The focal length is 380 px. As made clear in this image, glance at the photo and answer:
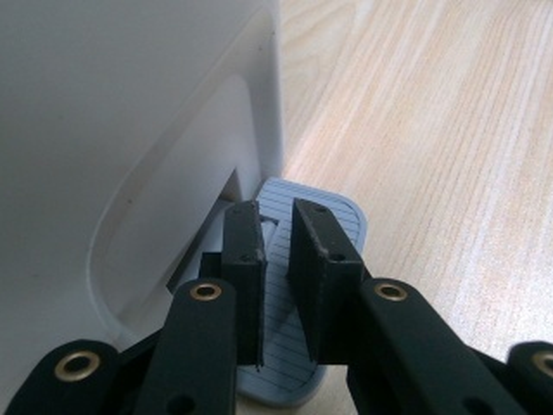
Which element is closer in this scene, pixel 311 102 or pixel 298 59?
pixel 311 102

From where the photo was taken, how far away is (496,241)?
0.12 meters

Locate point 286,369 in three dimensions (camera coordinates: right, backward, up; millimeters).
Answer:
(2, -98, -42)

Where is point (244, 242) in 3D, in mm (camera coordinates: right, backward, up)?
(-7, -78, -7)

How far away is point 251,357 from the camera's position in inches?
2.93

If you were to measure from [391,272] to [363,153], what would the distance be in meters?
0.05

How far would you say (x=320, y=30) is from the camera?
213 millimetres

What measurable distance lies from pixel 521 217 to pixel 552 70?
8.3 cm

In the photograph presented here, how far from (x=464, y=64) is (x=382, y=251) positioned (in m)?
0.11

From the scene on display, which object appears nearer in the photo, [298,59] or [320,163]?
[320,163]

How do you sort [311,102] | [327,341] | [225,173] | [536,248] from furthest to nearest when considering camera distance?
[311,102], [536,248], [225,173], [327,341]

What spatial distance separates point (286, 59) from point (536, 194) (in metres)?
0.13

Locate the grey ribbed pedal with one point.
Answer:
[346,218]

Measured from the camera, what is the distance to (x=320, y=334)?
0.242 ft

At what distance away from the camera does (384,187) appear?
14.3 cm

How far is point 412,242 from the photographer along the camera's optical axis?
0.420 feet

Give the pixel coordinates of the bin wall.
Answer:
[50, 130]

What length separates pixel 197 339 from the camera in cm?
5.4

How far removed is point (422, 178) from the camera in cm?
14.3
